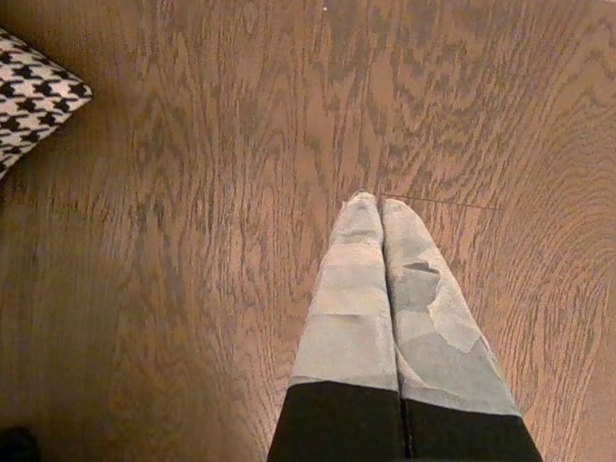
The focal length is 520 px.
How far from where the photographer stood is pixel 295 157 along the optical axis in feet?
1.842

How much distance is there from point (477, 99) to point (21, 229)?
52.0cm

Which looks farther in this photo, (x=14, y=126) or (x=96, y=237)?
(x=96, y=237)

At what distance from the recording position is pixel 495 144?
1.825ft

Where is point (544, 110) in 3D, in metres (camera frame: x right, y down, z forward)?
(0.259, -0.132, 0.550)

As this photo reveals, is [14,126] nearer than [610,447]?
Yes

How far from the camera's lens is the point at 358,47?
21.46 inches

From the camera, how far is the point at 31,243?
577 millimetres

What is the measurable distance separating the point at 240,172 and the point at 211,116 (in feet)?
0.221

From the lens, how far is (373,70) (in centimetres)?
54.8

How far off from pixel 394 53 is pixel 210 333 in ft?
1.217

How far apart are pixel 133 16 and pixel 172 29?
4.3cm

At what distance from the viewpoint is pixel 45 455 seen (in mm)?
616

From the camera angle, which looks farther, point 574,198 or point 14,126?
point 574,198

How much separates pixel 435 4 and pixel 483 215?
0.232 m

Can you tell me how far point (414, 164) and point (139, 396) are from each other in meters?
0.414

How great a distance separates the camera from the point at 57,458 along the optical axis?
24.25 inches

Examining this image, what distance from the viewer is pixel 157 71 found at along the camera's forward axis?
552 millimetres

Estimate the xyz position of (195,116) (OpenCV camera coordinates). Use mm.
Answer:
(-120, -122, 557)

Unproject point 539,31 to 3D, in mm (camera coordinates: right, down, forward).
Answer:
(247, -214, 539)

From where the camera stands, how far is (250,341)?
1.936 ft
